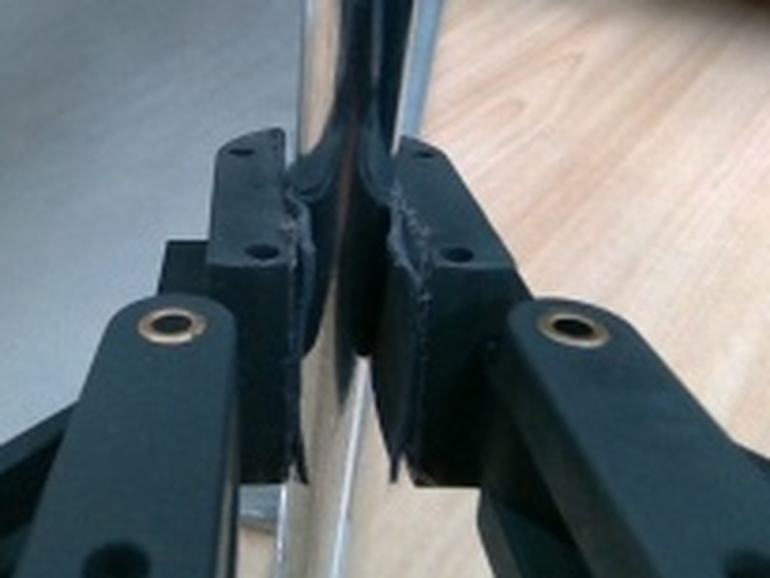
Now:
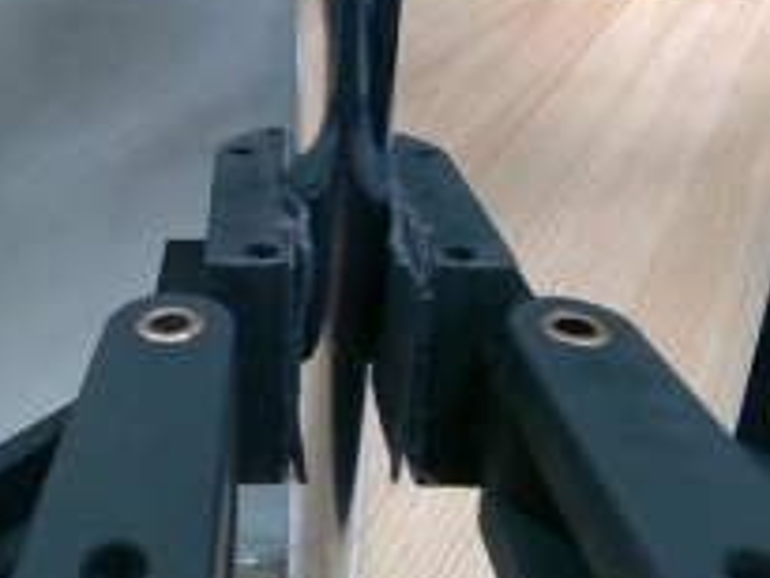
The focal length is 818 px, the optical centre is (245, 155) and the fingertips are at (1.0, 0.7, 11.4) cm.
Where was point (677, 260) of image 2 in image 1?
out of view
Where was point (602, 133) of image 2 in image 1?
[758, 116]
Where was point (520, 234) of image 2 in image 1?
[668, 216]
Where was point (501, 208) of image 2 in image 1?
[647, 187]
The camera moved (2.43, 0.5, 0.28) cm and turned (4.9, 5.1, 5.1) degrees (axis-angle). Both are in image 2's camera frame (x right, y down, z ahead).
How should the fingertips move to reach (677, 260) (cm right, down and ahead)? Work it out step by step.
In image 1: out of view, so can't triangulate
Estimated depth: about 25.2 cm
Right of the camera = (x - centre x) * depth / focal length = (677 - 245) * 25.2 / 818 = 13.3 cm
Down from the camera = (y - centre y) * depth / focal length = (260 - 155) * 25.2 / 818 = 3.2 cm
Offset = (right, down, depth) - fingertips = (13.3, 3.2, 25.2) - (1.0, 0.7, 11.4) = (12.3, 2.5, 13.8) cm
Would the fingertips close on that exact spot? no
